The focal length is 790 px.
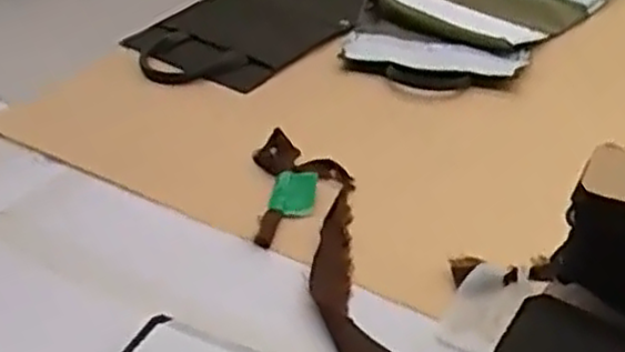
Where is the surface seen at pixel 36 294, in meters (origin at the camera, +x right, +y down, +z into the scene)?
(-0.230, 0.100, 0.679)

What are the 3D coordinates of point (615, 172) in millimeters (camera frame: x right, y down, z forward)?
(211, -2, 533)

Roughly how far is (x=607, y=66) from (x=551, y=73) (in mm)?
72

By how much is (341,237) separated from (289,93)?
294mm

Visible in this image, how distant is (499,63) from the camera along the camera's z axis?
0.969 m

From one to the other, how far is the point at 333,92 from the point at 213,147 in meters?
0.161

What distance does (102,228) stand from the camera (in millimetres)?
737

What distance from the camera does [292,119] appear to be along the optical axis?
0.977 meters

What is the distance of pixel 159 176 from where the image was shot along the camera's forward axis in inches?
37.77

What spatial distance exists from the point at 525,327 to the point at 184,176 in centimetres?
52.7

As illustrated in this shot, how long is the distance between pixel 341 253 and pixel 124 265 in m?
0.189

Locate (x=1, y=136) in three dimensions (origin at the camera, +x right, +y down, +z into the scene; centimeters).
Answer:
(-33.8, -4.3, 89.8)

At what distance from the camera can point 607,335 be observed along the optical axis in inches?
21.57

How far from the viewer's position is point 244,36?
1.141 m

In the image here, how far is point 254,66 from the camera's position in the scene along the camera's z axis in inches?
40.24

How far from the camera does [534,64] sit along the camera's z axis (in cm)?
96.2

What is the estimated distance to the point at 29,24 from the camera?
1.179 metres

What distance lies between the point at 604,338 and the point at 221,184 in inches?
21.29
